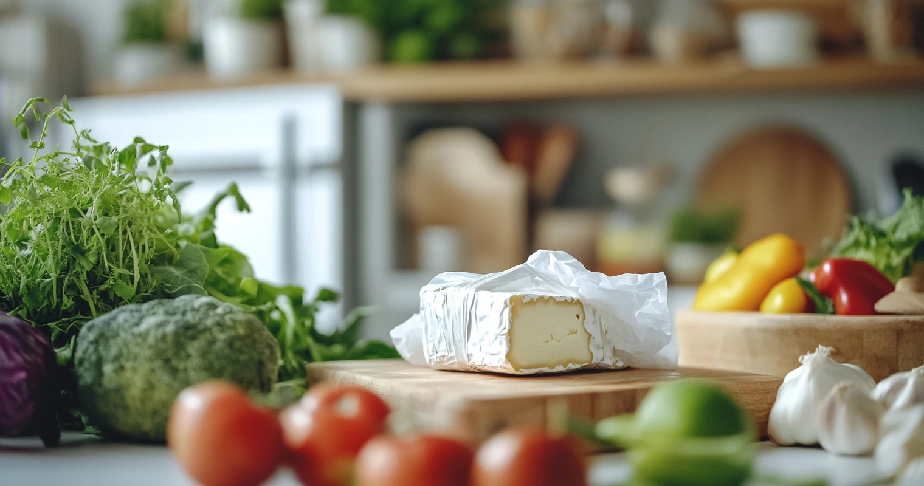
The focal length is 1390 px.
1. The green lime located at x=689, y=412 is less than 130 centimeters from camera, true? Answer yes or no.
Yes.
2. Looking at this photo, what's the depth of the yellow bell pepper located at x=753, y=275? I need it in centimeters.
95.0
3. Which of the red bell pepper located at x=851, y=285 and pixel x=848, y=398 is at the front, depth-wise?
pixel x=848, y=398
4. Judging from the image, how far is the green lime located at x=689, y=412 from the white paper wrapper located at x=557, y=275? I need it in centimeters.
24.8
